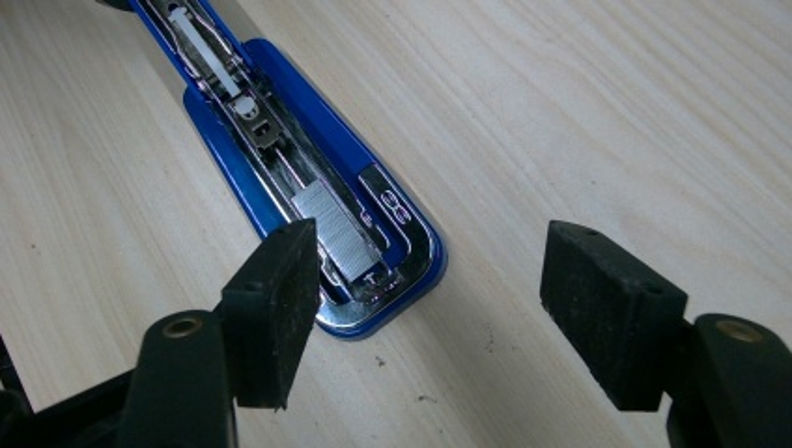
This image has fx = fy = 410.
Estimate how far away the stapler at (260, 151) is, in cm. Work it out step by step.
Physical span: about 5.2 cm
Opposite edges: (224, 176), (328, 106)
Span in pixels = sqrt((328 - 224)^2 + (176 - 106)^2) = 125 px
Distance from the camera = focal length * physical span / span in pixels = 410 * 5.2 / 125 = 17.1 cm
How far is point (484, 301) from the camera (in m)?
0.16
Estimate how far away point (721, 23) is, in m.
0.17
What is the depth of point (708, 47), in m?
0.17
